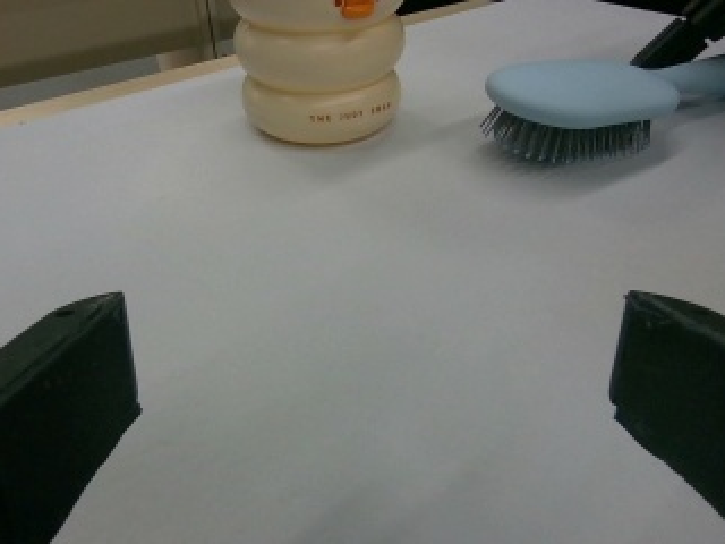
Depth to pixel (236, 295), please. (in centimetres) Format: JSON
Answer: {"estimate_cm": 20.1}
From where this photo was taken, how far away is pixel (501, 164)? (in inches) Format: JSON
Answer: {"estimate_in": 11.4}
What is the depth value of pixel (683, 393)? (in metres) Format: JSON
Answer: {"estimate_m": 0.078}
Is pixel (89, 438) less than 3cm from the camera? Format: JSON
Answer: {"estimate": false}
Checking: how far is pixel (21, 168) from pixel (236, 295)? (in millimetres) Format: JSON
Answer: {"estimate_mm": 183}
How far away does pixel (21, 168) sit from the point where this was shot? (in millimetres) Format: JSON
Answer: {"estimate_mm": 277}
